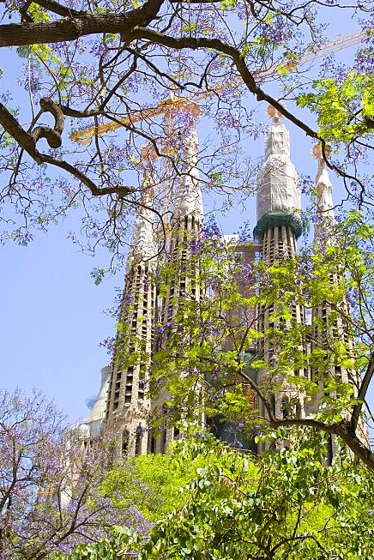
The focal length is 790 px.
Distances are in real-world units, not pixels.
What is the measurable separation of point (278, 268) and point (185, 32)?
10.6 feet

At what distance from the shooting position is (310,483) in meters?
7.89

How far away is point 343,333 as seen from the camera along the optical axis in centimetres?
1013

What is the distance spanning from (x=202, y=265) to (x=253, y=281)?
1.32 metres

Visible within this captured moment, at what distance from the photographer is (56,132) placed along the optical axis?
7.62 metres

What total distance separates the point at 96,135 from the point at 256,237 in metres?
55.0

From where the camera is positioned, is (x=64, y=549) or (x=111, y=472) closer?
(x=64, y=549)

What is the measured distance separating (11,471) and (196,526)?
916 cm

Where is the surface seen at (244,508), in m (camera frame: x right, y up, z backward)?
(0.55, -2.16, -7.56)

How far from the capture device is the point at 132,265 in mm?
10462

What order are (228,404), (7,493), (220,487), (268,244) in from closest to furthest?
(220,487) → (228,404) → (7,493) → (268,244)

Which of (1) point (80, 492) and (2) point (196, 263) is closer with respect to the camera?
(2) point (196, 263)

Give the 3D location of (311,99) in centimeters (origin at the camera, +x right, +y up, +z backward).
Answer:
(136, 196, -847)

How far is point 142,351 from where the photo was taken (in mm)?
10675

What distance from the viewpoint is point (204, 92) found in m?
9.97

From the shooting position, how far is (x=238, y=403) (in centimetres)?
964

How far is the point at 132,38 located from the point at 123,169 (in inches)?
146

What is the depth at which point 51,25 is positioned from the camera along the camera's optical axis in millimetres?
6092

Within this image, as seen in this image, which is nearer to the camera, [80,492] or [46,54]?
[46,54]

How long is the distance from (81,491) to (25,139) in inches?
475

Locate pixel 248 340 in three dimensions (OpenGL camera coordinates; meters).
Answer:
(0.79, -0.77, -10.13)

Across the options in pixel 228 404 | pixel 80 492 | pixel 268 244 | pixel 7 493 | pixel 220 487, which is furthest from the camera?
pixel 268 244

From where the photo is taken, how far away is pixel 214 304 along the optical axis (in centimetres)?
1024
